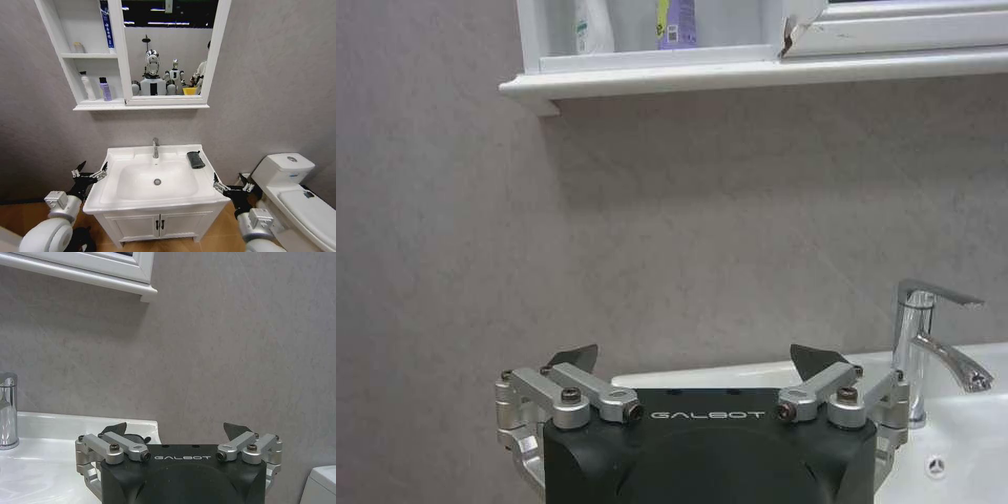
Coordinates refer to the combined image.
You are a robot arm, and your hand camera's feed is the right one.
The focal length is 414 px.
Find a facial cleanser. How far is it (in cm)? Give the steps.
Position in the image: (592, 26)
Edge pixels: (576, 27), (611, 26)
Apparent size = sqrt((611 - 576)**2 + (27 - 26)**2) = 35 px
Physical size ~ 4.0 cm
Distance = focal length * physical size / apparent size = 414 * 4.0 / 35 = 47.3 cm
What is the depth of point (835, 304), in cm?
59.8
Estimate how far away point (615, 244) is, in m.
0.576
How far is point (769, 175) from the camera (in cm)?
56.4
